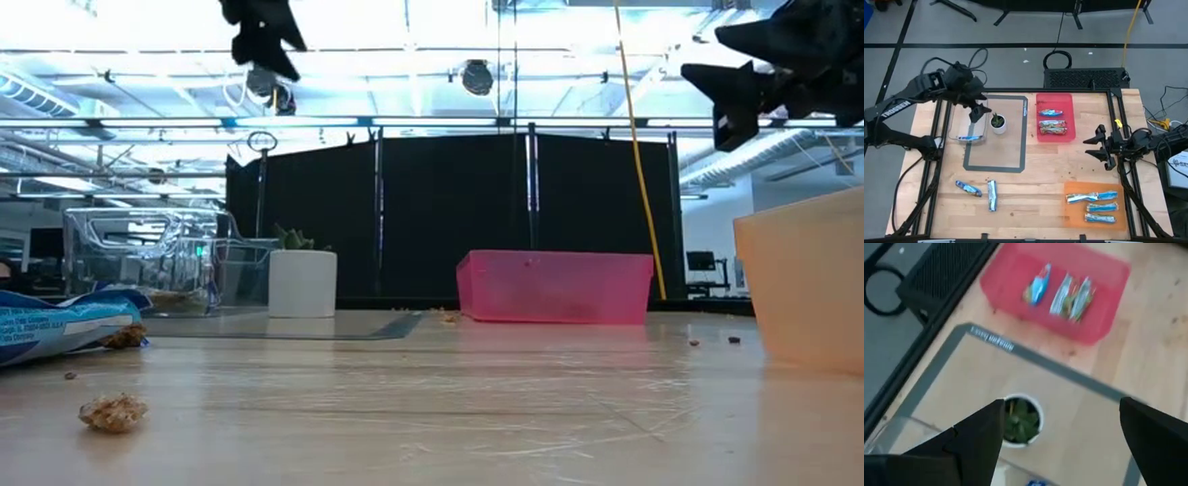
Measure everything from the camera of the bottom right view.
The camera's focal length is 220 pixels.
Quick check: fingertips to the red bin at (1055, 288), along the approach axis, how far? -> 41.1cm
